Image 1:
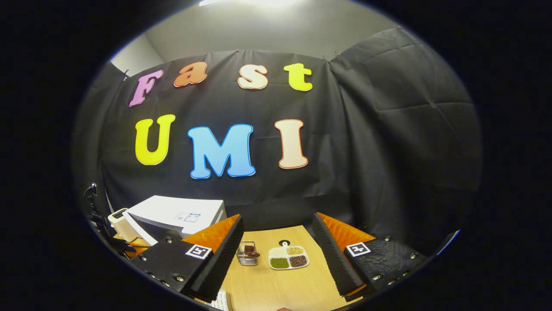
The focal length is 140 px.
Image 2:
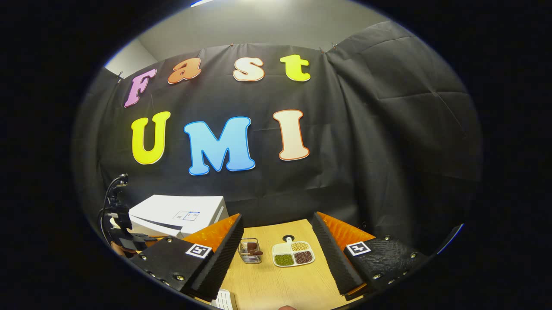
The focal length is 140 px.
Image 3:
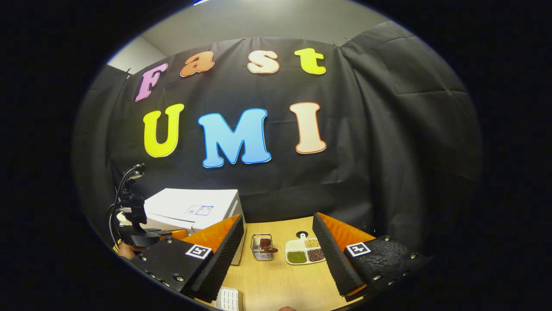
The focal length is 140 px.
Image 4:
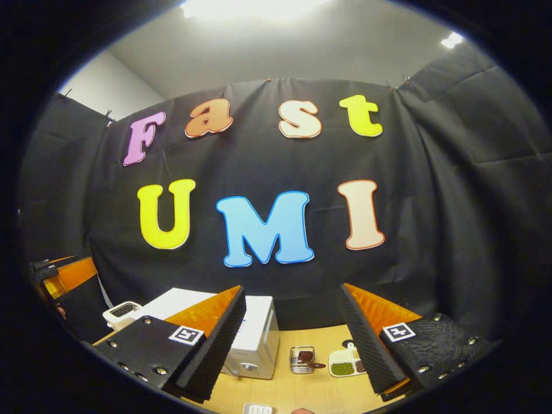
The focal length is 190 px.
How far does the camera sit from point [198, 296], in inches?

19.9

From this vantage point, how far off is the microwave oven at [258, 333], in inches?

12.8

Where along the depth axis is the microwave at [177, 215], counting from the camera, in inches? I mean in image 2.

12.7

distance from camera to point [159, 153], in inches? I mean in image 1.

20.4

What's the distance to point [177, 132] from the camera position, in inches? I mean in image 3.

21.1

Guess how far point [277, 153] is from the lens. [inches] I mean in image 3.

24.4

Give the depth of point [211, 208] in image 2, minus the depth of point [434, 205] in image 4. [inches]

-5.0

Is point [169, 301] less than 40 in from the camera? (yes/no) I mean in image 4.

Yes

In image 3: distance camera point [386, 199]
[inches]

19.7

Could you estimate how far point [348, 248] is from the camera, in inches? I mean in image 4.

23.7

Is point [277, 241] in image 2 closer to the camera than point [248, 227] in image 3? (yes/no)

Yes

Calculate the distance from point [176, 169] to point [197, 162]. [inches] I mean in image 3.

5.5

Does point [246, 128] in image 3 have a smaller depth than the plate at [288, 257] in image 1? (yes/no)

No

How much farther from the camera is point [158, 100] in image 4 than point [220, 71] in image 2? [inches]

38.6

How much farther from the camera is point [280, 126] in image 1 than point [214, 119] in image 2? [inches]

4.3

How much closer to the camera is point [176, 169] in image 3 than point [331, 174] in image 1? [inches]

6.4

